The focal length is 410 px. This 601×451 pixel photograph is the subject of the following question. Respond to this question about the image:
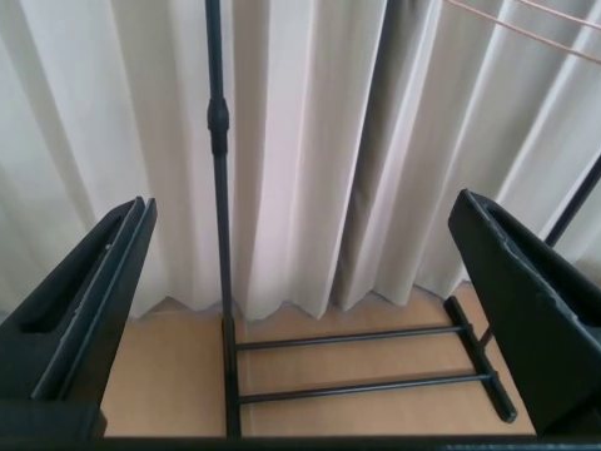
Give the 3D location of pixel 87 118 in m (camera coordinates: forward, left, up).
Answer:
(0.794, 0.432, 0.217)

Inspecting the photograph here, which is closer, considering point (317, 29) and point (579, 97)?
point (317, 29)

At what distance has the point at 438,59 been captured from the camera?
2.883 ft

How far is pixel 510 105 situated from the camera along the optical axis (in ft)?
3.173

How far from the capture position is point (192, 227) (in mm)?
1033

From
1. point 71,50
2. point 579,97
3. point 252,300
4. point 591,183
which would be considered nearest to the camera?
point 71,50

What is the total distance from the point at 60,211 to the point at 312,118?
64.9 cm

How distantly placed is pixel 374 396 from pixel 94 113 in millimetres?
1019

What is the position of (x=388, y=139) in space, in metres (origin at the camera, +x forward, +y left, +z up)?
(0.916, -0.193, 0.190)

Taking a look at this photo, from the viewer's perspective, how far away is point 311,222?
1096mm

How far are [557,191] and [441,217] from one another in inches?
12.08

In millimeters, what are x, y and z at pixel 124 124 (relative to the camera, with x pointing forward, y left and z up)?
(841, 374, 215)

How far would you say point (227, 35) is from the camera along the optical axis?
751mm

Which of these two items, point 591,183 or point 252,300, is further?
point 252,300

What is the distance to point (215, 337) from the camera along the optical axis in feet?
4.118

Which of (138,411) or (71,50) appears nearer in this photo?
(71,50)

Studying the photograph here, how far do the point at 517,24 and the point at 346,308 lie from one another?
0.878 metres

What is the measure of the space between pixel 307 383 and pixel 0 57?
1062mm

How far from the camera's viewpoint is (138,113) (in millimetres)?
833

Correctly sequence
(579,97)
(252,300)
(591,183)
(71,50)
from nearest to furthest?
(71,50) → (591,183) → (579,97) → (252,300)

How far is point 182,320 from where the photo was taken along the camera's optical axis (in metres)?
1.292

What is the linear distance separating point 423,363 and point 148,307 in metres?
0.867

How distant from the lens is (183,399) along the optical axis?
3.624 ft
